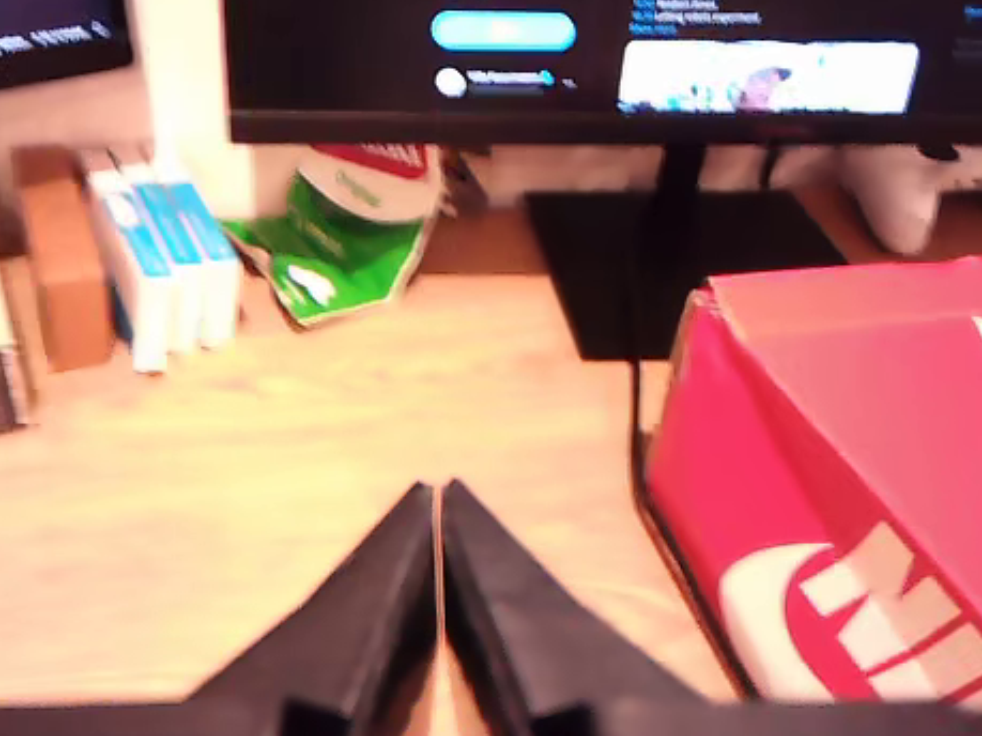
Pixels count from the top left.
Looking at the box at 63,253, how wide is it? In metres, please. The box at 63,253: about 0.032 metres.
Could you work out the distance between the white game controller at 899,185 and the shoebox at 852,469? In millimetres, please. 394 millimetres or so.
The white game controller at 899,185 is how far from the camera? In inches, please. 24.8 inches or so.
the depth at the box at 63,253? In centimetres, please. 49.6 centimetres.
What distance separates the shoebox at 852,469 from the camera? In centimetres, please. Roughly 30.3 centimetres.
